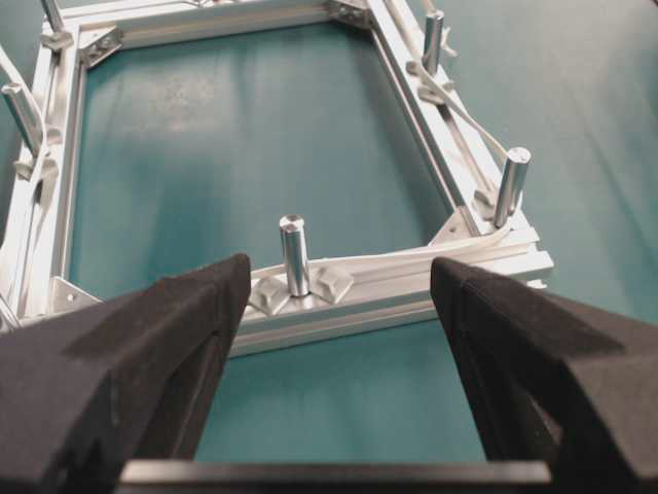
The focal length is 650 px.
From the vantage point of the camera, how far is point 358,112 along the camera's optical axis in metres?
0.504

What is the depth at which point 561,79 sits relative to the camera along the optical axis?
52.1 cm

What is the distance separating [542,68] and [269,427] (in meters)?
0.372

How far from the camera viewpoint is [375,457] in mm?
318

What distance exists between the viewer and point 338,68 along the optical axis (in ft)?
1.789

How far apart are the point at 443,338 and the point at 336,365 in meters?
0.061

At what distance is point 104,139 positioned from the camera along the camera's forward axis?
494 mm

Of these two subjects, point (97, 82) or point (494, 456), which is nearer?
point (494, 456)

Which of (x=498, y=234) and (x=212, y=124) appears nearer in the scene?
(x=498, y=234)

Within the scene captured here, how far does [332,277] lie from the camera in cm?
34.6

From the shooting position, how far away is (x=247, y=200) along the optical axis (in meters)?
0.444

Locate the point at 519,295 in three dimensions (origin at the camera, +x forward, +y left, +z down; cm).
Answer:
(12.5, -3.9, 1.0)

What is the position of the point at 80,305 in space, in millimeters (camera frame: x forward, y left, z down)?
(352, 128, 33)

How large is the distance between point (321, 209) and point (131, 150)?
0.510 ft

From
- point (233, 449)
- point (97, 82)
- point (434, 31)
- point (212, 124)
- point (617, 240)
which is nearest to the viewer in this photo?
point (233, 449)

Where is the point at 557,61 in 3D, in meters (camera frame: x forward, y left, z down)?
(0.538, -0.198, -0.150)

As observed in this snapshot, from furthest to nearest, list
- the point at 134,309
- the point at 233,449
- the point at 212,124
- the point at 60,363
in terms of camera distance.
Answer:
1. the point at 212,124
2. the point at 233,449
3. the point at 134,309
4. the point at 60,363

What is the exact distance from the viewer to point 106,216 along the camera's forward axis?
0.439 metres

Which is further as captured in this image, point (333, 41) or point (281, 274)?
point (333, 41)

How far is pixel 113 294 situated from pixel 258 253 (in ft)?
0.298

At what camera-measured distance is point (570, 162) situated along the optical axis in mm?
456

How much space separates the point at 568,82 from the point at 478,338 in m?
0.436

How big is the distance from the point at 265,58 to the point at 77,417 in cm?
50.5
